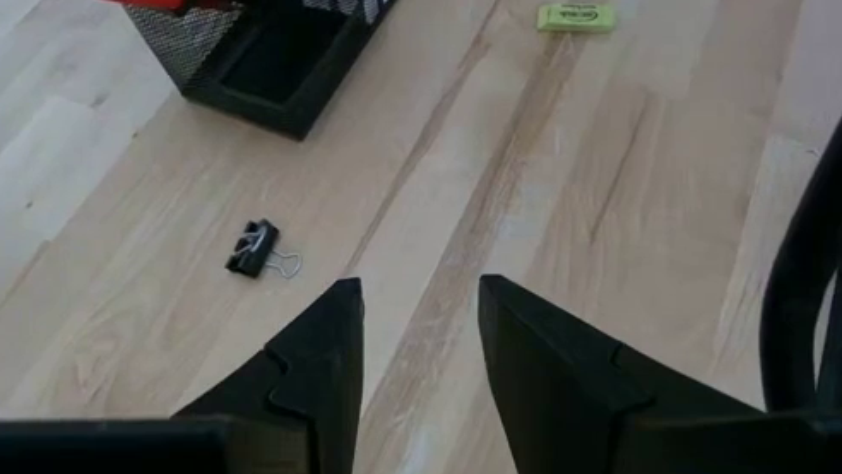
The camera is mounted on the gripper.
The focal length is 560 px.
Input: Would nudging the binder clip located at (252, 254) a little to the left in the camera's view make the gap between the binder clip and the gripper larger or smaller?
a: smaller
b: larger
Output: b
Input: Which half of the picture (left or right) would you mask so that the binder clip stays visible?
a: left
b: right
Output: b
